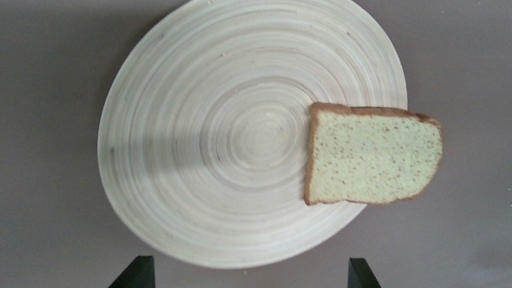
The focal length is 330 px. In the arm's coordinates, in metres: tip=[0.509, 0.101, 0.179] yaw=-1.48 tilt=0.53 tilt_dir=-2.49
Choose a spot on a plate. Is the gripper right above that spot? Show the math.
Plate: at (204, 132)
Spot straight below the gripper: (207, 119)
Gap right in the picture ≈ -0.004 m
Gap up in the picture ≈ -0.014 m
Picture right, in the arm's axes = (cos(yaw), sin(yaw)) = (cos(-1.48), sin(-1.48)) = (0.091, -0.996)
Picture up, in the arm's axes = (-sin(yaw), cos(yaw)) = (0.996, 0.091)
Move = gap right · picture right + gap up · picture up = -0.004 · (0.091, -0.996) + (-0.014) · (0.996, 0.091) = (-0.014, 0.003) m
New position = tip + move = (0.509, 0.101) + (-0.014, 0.003) = (0.495, 0.104) m
Distance to move = √((-0.014)² + 0.003²) = 0.014 m
Lined up (within 0.02 m)? 0.014 < 0.02, so yes
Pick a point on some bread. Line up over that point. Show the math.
Bread: at (373, 155)
Spot straight below the gripper: (207, 119)
Gap right in the picture ≈ 0.162 m
Gap up in the picture ≈ -0.052 m
Picture right, in the arm's axes = (cos(yaw), sin(yaw)) = (cos(-1.48), sin(-1.48)) = (0.091, -0.996)
Picture up, in the arm's axes = (-sin(yaw), cos(yaw)) = (0.996, 0.091)
Move = gap right · picture right + gap up · picture up = 0.162 · (0.091, -0.996) + (-0.052) · (0.996, 0.091) = (-0.037, -0.166) m
New position = tip + move = (0.509, 0.101) + (-0.037, -0.166) = (0.472, -0.065) m
Distance to move = √((-0.037)² + (-0.166)²) = 0.170 m
Lined up before the move (within 0.02 m)? 0.170 ≥ 0.02, so no
